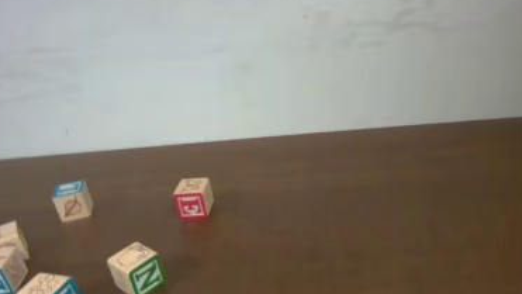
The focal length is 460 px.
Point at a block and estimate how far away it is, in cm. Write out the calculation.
Position in the image: (137, 269)
Opposite edges: (115, 285), (157, 256)
Size in the image = sqrt((157 - 115)^2 + (285 - 256)^2) = 51 px
True size: about 4.3 cm
Depth = focal length * true size / size in the image = 460 * 4.3 / 51 = 38.8 cm
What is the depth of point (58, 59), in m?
0.578
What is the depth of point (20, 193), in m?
0.555
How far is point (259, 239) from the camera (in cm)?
42.1
